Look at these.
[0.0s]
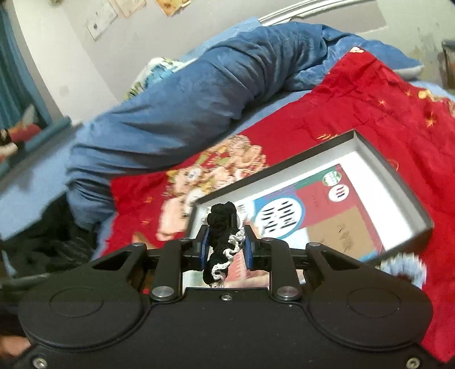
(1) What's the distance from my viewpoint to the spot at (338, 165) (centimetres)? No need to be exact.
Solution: About 30 centimetres
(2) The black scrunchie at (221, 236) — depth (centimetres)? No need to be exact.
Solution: About 13 centimetres
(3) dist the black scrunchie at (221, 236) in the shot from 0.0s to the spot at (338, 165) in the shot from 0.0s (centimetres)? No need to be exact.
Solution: About 25 centimetres
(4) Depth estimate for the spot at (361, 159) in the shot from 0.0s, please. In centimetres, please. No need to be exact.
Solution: About 28 centimetres
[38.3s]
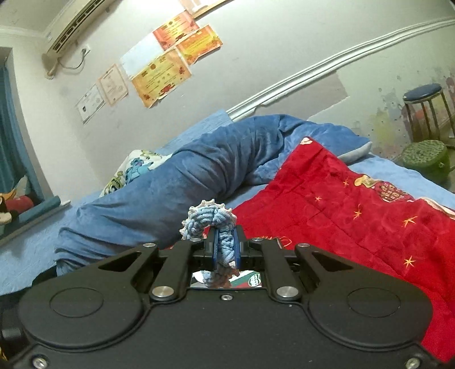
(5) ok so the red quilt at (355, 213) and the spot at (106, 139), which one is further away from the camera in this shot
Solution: The spot at (106, 139)
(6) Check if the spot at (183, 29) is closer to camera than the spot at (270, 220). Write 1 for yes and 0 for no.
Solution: 0
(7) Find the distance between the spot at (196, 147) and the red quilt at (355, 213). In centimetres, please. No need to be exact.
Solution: About 61 centimetres
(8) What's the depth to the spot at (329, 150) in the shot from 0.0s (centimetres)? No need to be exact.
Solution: About 32 centimetres
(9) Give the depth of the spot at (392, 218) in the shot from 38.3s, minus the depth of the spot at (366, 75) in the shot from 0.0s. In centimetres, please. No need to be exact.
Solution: -17 centimetres
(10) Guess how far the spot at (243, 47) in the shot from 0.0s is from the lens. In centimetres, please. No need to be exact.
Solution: About 60 centimetres
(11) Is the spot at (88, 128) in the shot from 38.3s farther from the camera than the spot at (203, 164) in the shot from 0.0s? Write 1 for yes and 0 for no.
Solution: 1
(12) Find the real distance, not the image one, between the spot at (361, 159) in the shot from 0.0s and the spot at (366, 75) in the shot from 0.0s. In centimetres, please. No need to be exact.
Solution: About 35 centimetres
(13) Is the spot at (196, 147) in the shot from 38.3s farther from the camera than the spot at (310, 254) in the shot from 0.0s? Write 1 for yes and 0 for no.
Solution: 1
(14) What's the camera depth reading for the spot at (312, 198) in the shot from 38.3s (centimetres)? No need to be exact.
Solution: About 49 centimetres
